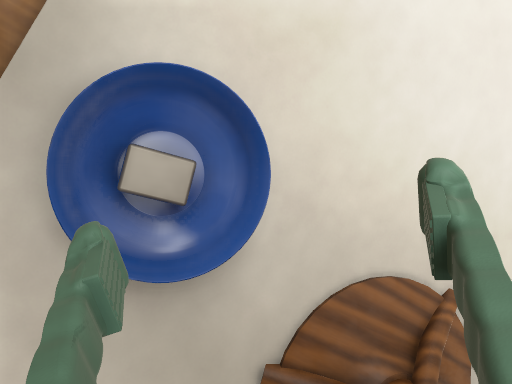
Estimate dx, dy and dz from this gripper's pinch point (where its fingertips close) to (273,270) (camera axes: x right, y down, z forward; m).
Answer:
(0.026, 0.121, 0.537)

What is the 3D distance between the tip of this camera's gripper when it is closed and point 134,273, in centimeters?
43.9

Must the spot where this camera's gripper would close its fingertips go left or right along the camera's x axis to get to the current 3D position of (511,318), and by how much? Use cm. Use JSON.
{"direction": "right", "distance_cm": 5.2}

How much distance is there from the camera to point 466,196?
5.61 inches

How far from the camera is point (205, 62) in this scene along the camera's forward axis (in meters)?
0.657

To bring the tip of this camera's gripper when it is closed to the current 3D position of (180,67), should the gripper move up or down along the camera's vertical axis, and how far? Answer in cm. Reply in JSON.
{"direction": "up", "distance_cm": 18.3}

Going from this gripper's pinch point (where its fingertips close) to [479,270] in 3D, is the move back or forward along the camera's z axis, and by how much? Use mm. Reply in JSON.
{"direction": "back", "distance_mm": 69}

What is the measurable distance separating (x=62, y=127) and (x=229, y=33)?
300mm

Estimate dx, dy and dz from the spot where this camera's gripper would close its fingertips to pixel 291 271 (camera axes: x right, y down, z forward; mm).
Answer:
(58, 125, 548)

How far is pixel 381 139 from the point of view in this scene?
770 millimetres

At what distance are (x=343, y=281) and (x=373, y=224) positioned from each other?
119 mm

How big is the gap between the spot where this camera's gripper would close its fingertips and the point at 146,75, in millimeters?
459

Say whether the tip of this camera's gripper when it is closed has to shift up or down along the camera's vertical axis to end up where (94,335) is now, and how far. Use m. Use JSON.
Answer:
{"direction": "down", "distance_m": 0.032}

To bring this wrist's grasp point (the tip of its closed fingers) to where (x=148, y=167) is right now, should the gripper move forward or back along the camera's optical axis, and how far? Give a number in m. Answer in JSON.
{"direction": "forward", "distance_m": 0.411}

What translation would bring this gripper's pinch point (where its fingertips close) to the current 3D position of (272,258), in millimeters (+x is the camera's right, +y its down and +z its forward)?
(24, 100, 536)

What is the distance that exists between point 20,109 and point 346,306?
2.001 feet

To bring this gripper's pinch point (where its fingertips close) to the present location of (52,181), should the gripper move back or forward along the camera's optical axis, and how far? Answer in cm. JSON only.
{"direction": "forward", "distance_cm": 35.1}

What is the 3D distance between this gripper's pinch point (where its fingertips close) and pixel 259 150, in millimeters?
453

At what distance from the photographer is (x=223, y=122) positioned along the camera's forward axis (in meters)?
0.641

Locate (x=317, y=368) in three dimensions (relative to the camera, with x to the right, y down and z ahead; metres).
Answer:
(0.108, 0.310, 0.733)
